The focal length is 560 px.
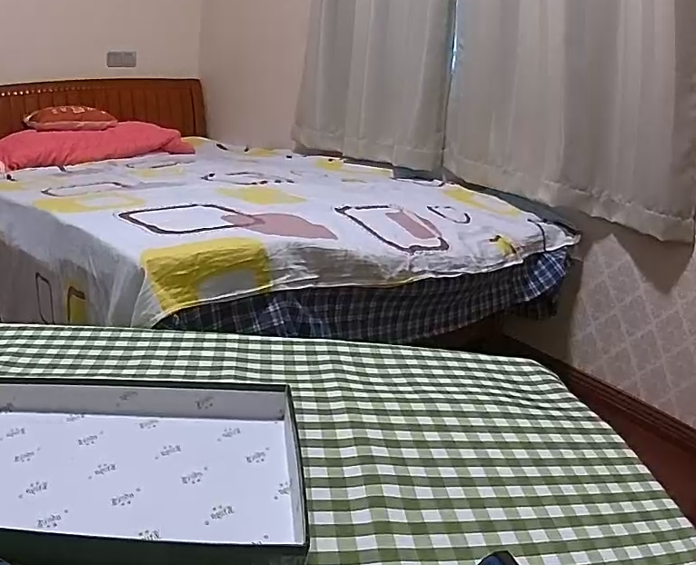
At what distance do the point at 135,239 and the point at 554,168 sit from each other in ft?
4.364

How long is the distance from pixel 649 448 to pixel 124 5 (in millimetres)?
3119

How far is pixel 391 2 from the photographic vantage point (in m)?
2.013

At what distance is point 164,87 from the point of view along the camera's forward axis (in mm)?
2866

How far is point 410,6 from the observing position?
1.947m

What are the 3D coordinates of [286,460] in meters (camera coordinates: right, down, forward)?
(-0.049, 0.146, 0.443)

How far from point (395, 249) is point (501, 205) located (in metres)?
0.749

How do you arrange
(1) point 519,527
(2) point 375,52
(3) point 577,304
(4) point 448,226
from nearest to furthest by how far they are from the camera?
(1) point 519,527, (4) point 448,226, (3) point 577,304, (2) point 375,52

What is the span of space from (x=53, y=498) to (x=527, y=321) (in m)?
1.801

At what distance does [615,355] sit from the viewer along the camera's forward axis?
5.600ft

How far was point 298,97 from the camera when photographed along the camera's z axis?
254.9 cm

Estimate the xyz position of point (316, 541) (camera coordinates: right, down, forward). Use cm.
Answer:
(-1.8, 18.1, 36.1)

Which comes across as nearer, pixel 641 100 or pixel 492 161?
pixel 641 100

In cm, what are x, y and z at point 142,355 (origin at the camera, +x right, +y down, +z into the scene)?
(-25.0, 8.5, 64.4)

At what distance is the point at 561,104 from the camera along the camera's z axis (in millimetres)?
1622

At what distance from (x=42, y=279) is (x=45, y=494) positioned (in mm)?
773

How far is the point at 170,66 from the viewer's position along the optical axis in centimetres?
291.5

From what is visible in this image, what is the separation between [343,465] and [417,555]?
117 millimetres

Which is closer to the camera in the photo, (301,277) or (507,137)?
(301,277)

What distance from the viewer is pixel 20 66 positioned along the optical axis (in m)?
2.288

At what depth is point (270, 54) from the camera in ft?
8.692

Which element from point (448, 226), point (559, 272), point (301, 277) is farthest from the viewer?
point (559, 272)

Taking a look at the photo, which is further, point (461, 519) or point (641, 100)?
point (641, 100)
